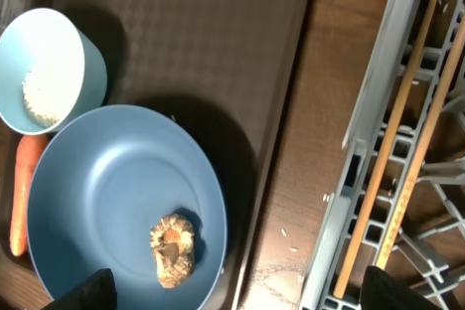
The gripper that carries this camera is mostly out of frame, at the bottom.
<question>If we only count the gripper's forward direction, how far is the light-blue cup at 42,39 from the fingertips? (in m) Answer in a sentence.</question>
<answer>The gripper's remaining advance to be level with the light-blue cup at 42,39 is 0.283 m.</answer>
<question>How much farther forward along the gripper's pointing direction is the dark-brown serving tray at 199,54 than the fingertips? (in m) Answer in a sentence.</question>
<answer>The axial distance from the jaws to the dark-brown serving tray at 199,54 is 0.251 m.</answer>
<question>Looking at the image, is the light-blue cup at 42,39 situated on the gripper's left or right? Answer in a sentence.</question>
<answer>With the gripper as reference, the light-blue cup at 42,39 sits to the left.</answer>
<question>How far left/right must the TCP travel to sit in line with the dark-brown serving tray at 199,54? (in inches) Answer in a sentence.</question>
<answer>The off-center distance of the dark-brown serving tray at 199,54 from the gripper centerline is 1.6 in left.</answer>
